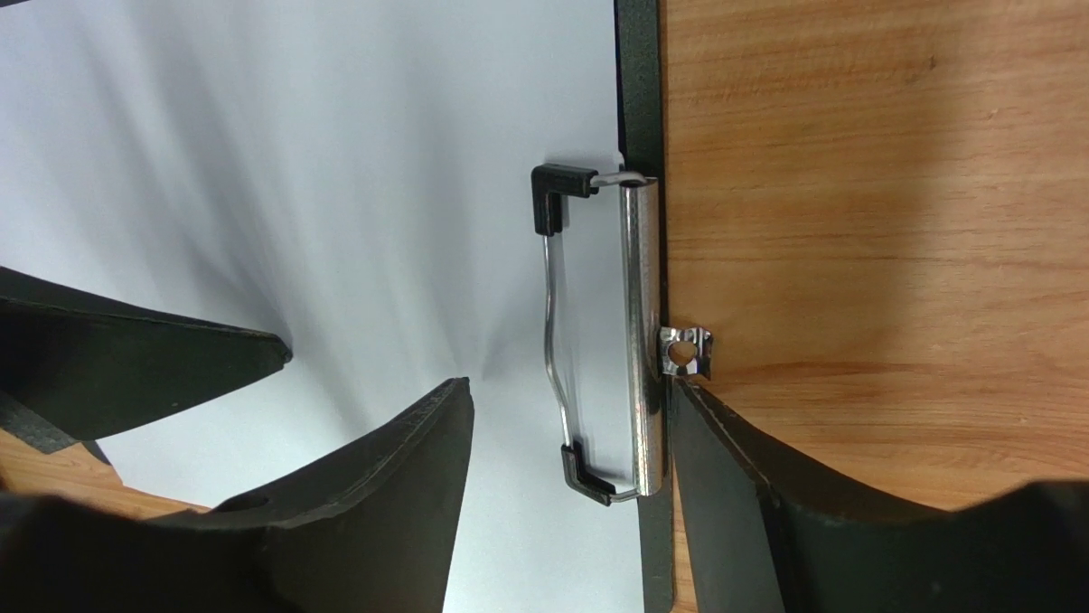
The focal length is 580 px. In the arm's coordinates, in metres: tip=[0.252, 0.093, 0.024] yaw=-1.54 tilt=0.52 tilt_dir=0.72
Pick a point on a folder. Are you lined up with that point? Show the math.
Folder: at (639, 82)
Spot straight below the gripper: (584, 365)
Error right in the image ≈ 0.013 m
Error up in the image ≈ 0.073 m
Image right, in the arm's axes = (cos(yaw), sin(yaw)) = (cos(-1.54), sin(-1.54)) = (0.031, -1.000)
Image up, in the arm's axes = (-sin(yaw), cos(yaw)) = (1.000, 0.031)
Move = error right · image right + error up · image up = 0.013 · (0.031, -1.000) + 0.073 · (1.000, 0.031) = (0.073, -0.011) m
Goal = tip + move = (0.252, 0.093) + (0.073, -0.011) = (0.325, 0.082) m
Distance to move = √(0.073² + (-0.011)²) = 0.074 m
Lined up (within 0.02 m)? 0.074 ≥ 0.02, so no
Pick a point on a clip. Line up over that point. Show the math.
Clip: at (644, 339)
Spot straight below the gripper: (584, 365)
Error right in the image ≈ 0.018 m
Error up in the image ≈ 0.015 m
Image right, in the arm's axes = (cos(yaw), sin(yaw)) = (cos(-1.54), sin(-1.54)) = (0.031, -1.000)
Image up, in the arm's axes = (-sin(yaw), cos(yaw)) = (1.000, 0.031)
Move = error right · image right + error up · image up = 0.018 · (0.031, -1.000) + 0.015 · (1.000, 0.031) = (0.016, -0.018) m
Goal = tip + move = (0.252, 0.093) + (0.016, -0.018) = (0.268, 0.075) m
Distance to move = √(0.016² + (-0.018)²) = 0.024 m
Lined up before the move (within 0.02 m)? 0.024 ≥ 0.02, so no
